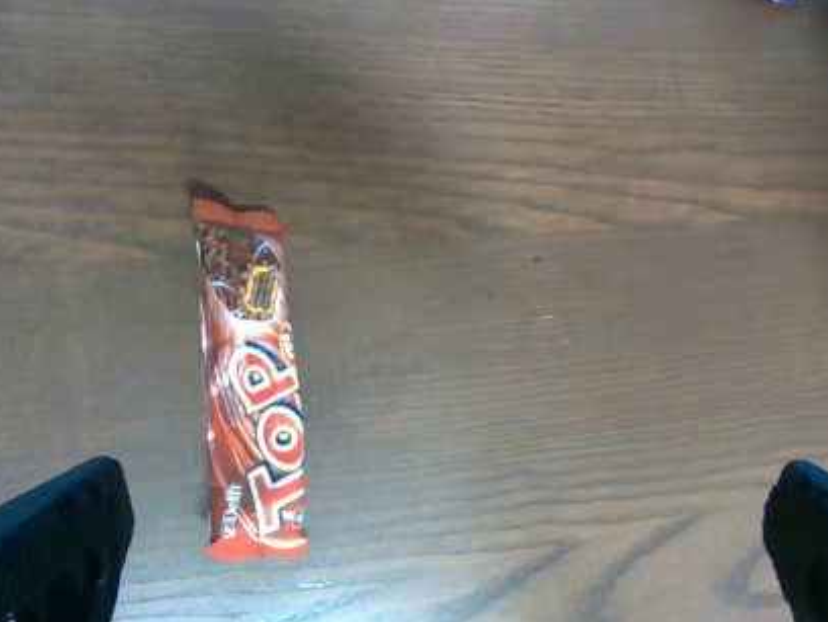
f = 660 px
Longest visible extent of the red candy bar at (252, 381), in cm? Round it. Somewhere around 17 cm.
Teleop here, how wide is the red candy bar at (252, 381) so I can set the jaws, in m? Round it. Close to 0.05 m.
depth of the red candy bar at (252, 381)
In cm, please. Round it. Roughly 32 cm.
